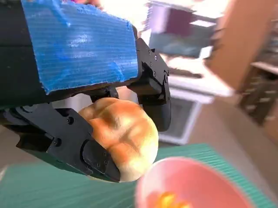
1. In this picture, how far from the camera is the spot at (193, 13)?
103.2 cm
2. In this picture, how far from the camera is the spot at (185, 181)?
34.5 cm
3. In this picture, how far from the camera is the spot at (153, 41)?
110.1 cm
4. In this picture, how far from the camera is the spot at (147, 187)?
29.9 cm
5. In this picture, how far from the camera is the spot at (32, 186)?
33.0 cm
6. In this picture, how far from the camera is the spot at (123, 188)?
36.8 cm
